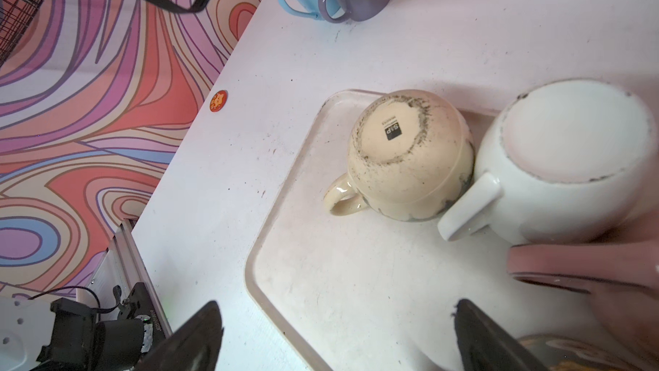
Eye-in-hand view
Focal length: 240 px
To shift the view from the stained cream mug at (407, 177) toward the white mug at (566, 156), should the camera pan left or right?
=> right
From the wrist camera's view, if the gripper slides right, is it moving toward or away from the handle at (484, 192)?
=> toward
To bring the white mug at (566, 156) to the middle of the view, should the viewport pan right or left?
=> right
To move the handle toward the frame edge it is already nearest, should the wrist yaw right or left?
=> left
